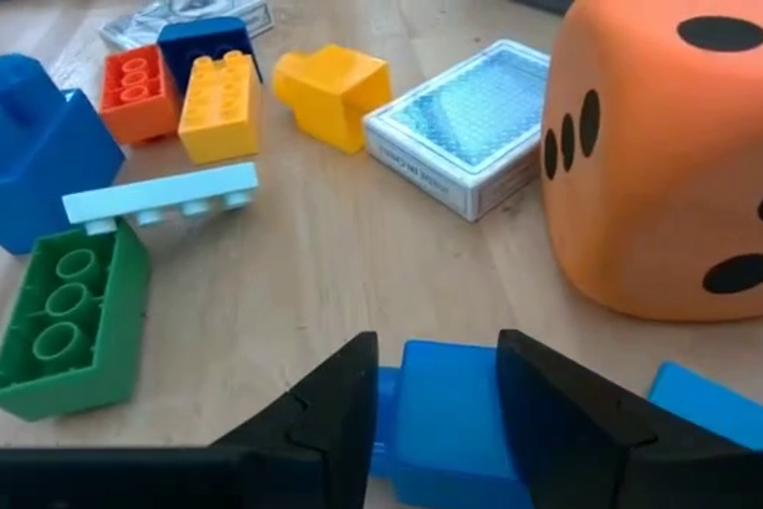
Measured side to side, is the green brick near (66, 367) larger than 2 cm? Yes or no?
Yes
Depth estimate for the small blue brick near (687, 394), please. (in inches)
~4.2 in
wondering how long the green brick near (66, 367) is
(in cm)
~6.3 cm
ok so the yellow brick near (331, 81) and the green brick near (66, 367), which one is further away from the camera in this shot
The yellow brick
